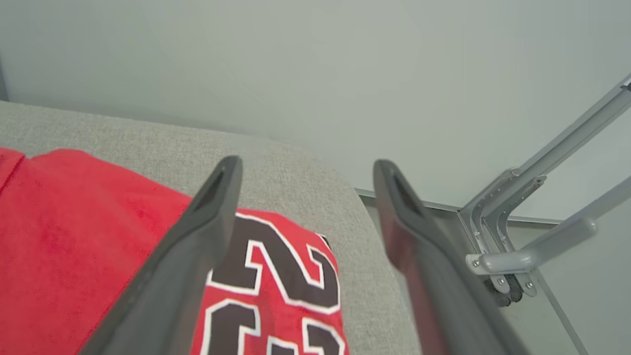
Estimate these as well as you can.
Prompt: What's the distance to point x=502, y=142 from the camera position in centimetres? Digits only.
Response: 72.2

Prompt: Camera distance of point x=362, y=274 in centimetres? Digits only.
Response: 24.7

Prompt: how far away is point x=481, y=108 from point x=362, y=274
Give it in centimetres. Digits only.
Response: 52.0

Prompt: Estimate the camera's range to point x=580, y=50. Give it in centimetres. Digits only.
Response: 55.9

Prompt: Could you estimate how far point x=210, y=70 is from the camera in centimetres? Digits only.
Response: 47.8

